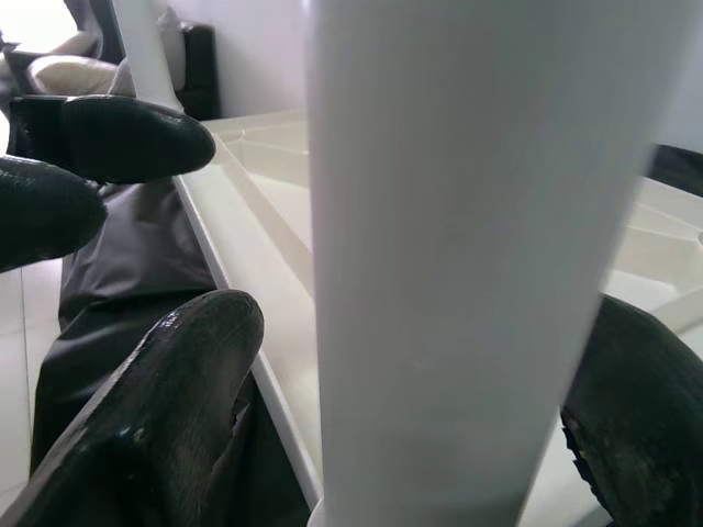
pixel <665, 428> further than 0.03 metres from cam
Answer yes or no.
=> yes
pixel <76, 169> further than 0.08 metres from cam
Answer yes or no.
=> yes
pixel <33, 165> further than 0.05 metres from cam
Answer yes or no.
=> yes
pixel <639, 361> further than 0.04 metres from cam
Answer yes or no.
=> yes
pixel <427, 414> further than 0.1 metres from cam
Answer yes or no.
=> no
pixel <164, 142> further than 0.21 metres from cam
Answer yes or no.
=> no
